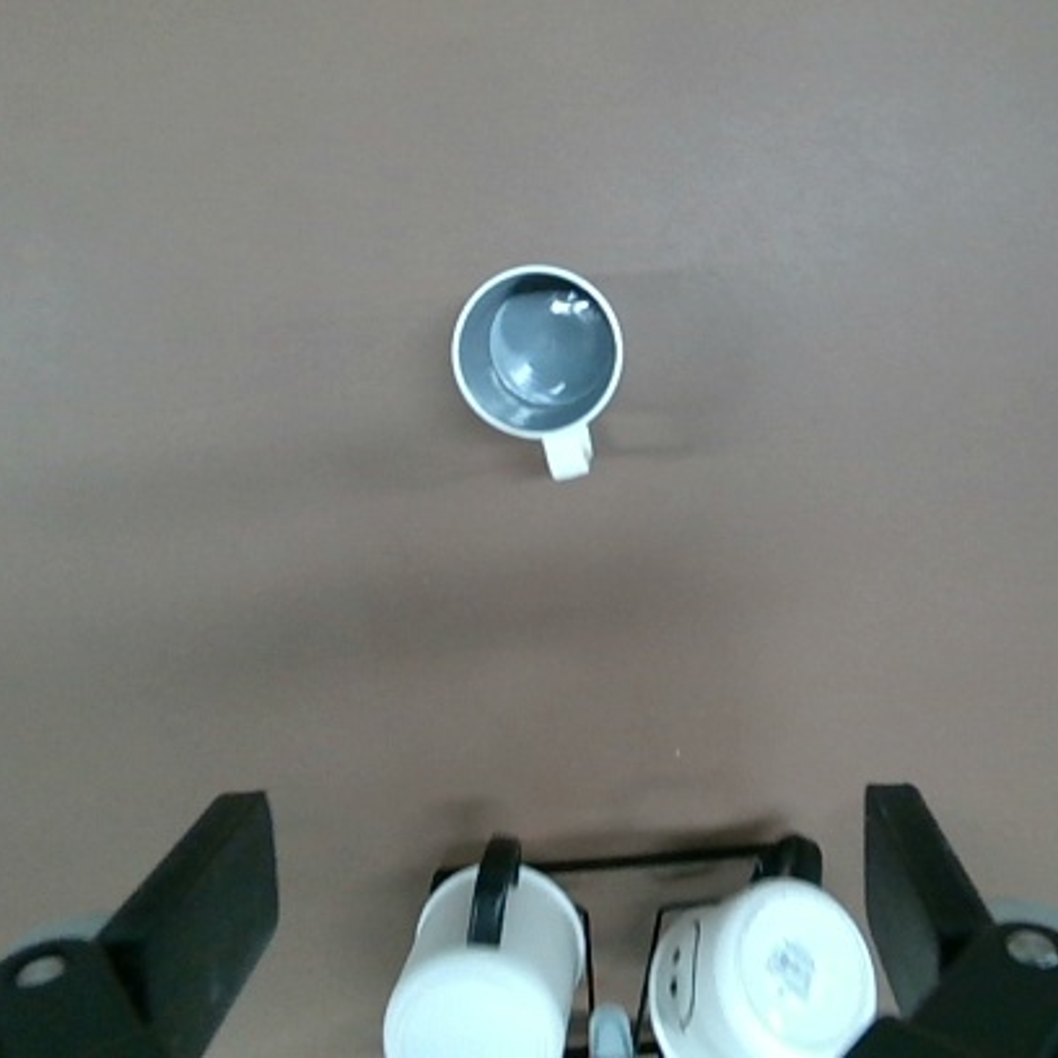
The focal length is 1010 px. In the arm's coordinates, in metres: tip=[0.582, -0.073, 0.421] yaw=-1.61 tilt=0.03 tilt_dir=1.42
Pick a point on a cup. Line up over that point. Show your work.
Cup: pixel (493, 968)
Where the gripper would land: (630, 458)
Error right in the picture ≈ -0.066 m
Error up in the picture ≈ -0.224 m
Picture right, in the arm's axes = (cos(yaw), sin(yaw)) = (cos(-1.61), sin(-1.61)) = (-0.039, -0.999)
Picture up, in the arm's axes = (-sin(yaw), cos(yaw)) = (0.999, -0.039)
Move = error right · picture right + error up · picture up = -0.066 · (-0.039, -0.999) + (-0.224) · (0.999, -0.039) = (-0.221, 0.075) m
Target = tip + move = (0.582, -0.073) + (-0.221, 0.075) = (0.361, 0.002) m
Distance to move = √((-0.221)² + 0.075²) = 0.233 m
Lined up before the move (within 0.02 m)? 0.233 ≥ 0.02, so no
